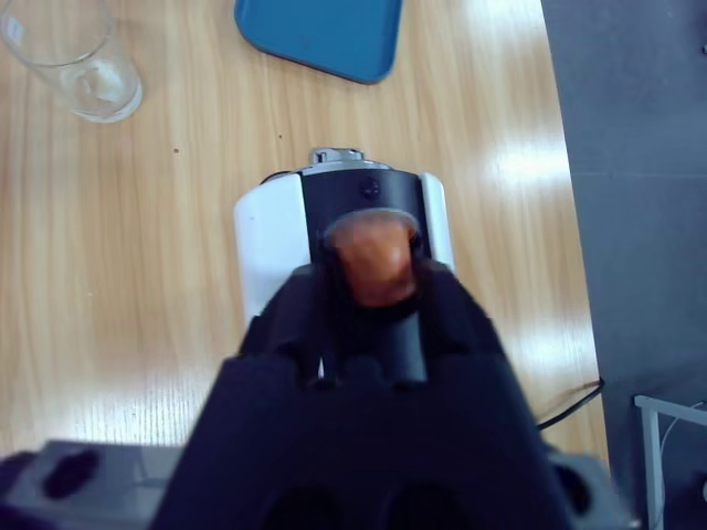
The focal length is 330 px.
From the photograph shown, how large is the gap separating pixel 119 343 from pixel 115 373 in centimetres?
2.6

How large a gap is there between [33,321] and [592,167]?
5.775 feet

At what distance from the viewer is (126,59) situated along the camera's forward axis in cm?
26.7

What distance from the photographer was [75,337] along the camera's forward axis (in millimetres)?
276

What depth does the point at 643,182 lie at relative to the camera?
4.794 feet

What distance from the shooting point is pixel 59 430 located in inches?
10.56

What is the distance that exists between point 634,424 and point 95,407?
184.4 cm

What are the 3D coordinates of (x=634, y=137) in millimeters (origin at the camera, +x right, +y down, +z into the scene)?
(1238, -651, 1464)

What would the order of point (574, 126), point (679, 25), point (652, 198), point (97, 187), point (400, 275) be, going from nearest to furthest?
point (400, 275)
point (97, 187)
point (574, 126)
point (652, 198)
point (679, 25)

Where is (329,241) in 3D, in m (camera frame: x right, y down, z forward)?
(-0.012, -0.015, 0.122)

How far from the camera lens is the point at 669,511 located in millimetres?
1423

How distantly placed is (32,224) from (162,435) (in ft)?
0.700

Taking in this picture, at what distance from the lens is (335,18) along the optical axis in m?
0.356

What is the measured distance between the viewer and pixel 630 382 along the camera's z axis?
1.379 metres

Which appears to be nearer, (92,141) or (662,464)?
(92,141)

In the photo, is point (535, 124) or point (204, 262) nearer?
point (204, 262)

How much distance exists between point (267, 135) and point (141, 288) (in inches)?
7.44

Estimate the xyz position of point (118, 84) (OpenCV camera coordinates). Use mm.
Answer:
(-202, -163, 268)

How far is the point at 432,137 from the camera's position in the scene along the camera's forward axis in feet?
1.257

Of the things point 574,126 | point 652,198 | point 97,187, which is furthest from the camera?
point 652,198

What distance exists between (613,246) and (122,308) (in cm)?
170.1

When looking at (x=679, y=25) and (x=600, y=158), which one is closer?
(x=600, y=158)

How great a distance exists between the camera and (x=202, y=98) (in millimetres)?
317
